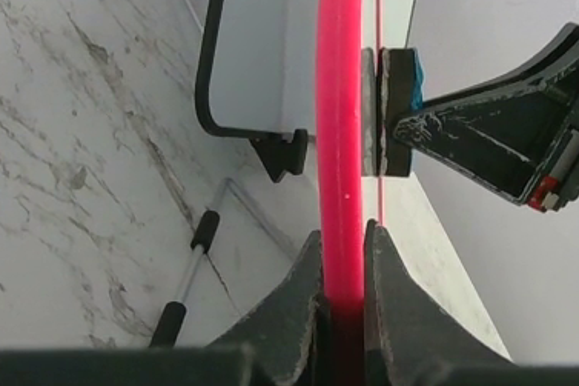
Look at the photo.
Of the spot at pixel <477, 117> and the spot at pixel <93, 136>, the spot at pixel <93, 136> is lower.
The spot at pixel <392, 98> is 12.0 centimetres above the table.
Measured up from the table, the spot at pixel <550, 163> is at 18.0 centimetres.
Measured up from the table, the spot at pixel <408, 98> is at 12.7 centimetres.
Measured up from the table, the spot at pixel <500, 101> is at 17.0 centimetres.
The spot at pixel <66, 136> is 0.0 centimetres above the table.
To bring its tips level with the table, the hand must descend 13.5 centimetres.
